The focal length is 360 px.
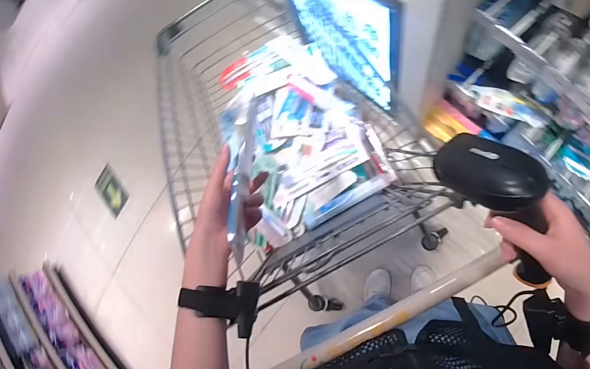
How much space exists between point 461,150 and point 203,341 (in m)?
0.325

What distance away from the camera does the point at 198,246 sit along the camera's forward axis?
1.360ft

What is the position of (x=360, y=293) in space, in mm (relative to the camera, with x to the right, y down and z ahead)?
(244, 418, 1302)

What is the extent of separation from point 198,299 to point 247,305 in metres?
0.064

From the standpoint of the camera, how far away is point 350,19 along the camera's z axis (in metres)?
0.880

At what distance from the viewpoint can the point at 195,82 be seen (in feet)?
3.290

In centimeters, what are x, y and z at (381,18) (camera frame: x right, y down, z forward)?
(17.2, -39.7, 75.7)

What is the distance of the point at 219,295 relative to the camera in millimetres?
401

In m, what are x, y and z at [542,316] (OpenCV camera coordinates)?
(0.233, 0.123, 0.262)

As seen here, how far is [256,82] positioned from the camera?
989 millimetres

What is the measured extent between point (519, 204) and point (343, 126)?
0.626 meters

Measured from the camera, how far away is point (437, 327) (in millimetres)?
375

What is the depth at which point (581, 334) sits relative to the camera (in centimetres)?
22.3

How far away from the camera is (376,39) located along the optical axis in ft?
2.878

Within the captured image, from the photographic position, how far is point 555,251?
0.757 ft
